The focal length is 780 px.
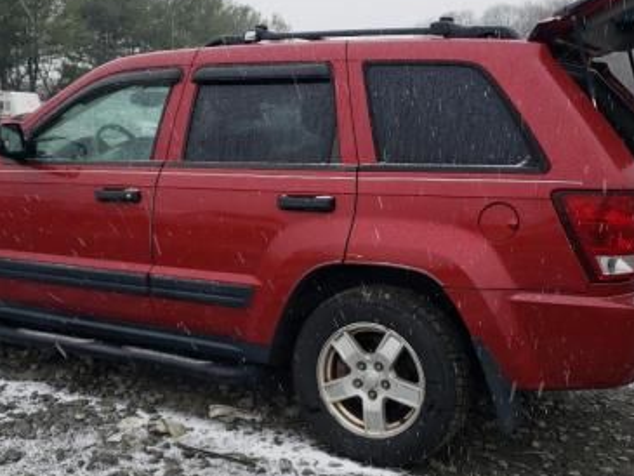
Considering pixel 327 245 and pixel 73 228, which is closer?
pixel 327 245

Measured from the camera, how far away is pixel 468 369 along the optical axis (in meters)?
3.36

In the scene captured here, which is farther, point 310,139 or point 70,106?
point 70,106

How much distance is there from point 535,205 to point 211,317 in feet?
5.36

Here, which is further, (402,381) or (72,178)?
(72,178)

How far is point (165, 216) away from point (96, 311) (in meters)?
0.74

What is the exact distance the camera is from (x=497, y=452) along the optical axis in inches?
147

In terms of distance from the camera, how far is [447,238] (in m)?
3.26

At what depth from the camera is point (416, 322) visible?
10.9ft

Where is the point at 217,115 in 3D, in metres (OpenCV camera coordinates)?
(-0.49, -0.60, 3.92)

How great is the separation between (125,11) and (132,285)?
1900 inches

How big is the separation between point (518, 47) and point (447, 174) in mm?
605

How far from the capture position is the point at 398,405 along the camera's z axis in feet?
11.6

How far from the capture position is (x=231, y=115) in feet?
12.7

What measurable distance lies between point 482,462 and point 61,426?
2.05 m

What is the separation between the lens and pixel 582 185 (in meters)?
3.07

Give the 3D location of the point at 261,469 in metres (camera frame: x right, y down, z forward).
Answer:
(-0.25, 1.04, 3.45)

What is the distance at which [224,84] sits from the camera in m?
3.92

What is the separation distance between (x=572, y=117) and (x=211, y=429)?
2227mm

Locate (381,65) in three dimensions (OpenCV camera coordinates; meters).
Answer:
(0.29, -0.77, 3.55)

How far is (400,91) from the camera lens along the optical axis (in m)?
3.51
